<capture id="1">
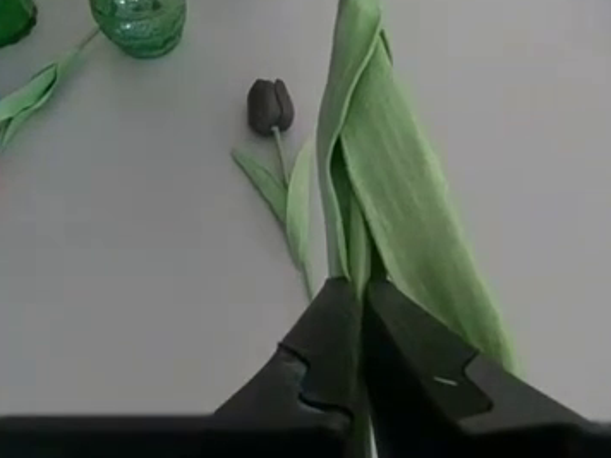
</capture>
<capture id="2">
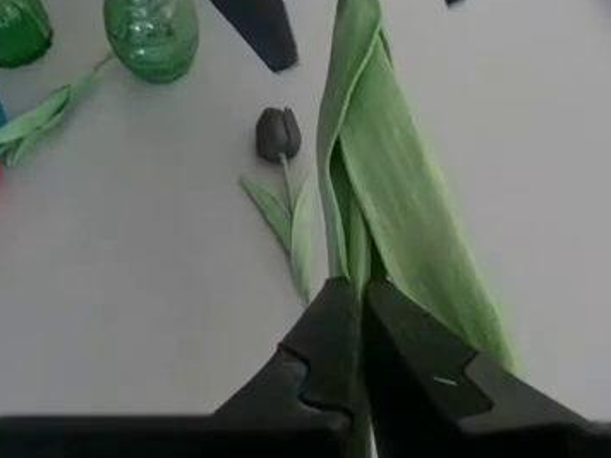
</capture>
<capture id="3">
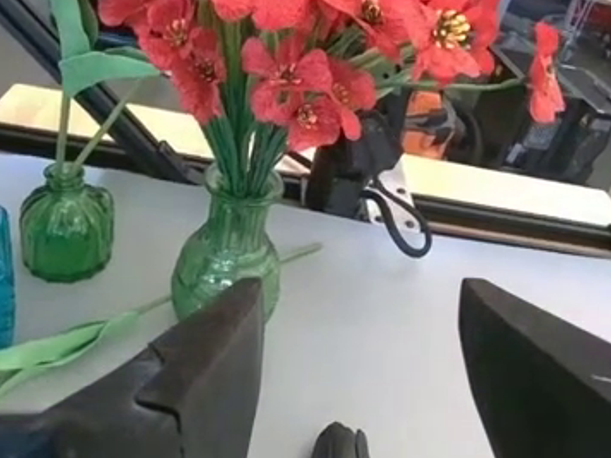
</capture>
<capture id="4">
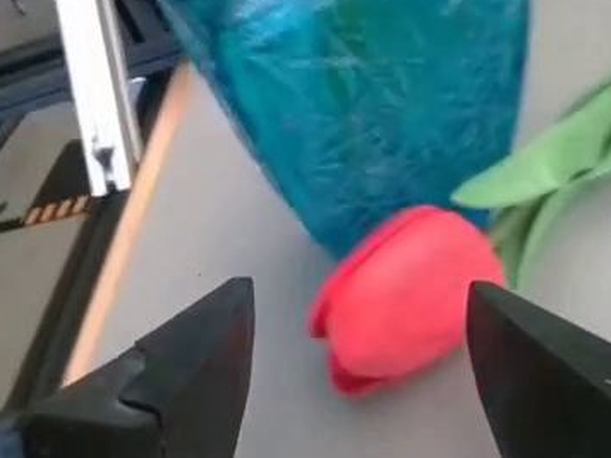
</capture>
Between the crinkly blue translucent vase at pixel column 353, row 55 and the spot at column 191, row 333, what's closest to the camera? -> spot at column 191, row 333
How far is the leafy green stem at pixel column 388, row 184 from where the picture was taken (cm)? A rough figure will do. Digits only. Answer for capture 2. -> 11
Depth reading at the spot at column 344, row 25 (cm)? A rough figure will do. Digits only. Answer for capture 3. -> 20
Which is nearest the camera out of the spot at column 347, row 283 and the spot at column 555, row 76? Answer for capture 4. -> spot at column 347, row 283
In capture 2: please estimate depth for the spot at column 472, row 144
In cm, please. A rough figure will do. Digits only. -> 46
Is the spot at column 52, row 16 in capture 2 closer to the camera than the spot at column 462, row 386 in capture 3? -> no
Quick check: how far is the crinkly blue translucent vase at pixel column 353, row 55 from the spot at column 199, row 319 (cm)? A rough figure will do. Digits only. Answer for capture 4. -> 6
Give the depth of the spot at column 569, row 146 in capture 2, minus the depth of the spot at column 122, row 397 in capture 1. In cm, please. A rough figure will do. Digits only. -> 10
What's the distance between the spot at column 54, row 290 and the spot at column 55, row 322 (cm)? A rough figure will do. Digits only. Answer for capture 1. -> 2
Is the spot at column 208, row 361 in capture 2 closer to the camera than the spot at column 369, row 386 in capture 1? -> no
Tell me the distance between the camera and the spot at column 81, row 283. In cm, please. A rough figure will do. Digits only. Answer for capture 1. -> 40
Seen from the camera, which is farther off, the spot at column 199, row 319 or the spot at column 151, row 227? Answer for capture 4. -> spot at column 151, row 227
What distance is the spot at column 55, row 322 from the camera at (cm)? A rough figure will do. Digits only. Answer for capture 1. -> 39
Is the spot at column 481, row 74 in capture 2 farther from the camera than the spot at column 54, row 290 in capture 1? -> yes
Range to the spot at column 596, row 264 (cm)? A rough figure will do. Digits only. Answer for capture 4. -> 14
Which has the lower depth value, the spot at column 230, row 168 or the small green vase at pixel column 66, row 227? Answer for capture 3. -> spot at column 230, row 168
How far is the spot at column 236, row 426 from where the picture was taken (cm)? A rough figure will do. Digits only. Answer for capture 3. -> 8
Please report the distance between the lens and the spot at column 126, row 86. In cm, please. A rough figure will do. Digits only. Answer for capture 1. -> 46
